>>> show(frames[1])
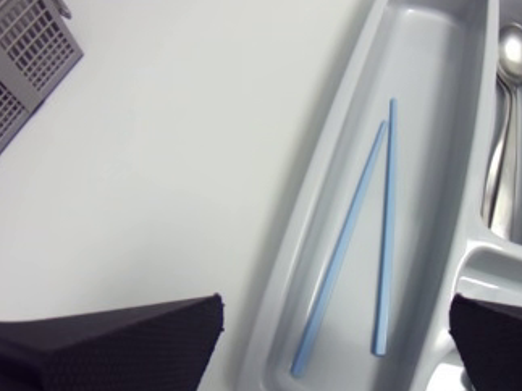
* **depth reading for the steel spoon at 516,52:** 23.4 cm
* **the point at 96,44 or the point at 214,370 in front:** the point at 214,370
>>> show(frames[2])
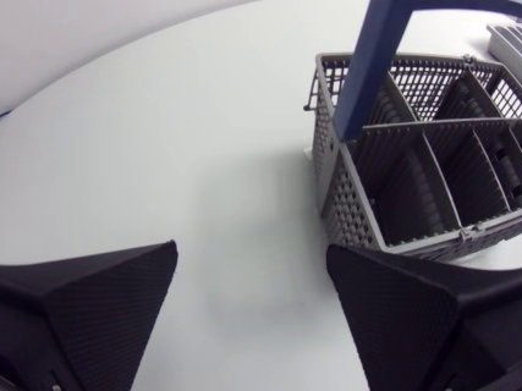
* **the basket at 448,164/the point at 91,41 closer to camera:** the basket at 448,164
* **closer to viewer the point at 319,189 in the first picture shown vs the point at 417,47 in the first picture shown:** the point at 319,189 in the first picture shown
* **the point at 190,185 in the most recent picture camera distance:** 28.0 cm
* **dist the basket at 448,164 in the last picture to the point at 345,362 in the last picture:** 19.1 cm
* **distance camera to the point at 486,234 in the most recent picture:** 13.1 cm
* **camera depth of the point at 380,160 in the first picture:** 23.6 cm
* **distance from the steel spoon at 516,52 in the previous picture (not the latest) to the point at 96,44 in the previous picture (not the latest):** 40.0 cm
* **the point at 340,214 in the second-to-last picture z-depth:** 22.4 cm
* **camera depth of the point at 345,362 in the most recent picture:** 19.6 cm
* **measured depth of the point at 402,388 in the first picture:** 15.8 cm
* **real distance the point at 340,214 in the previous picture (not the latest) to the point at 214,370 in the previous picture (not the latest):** 12.5 cm
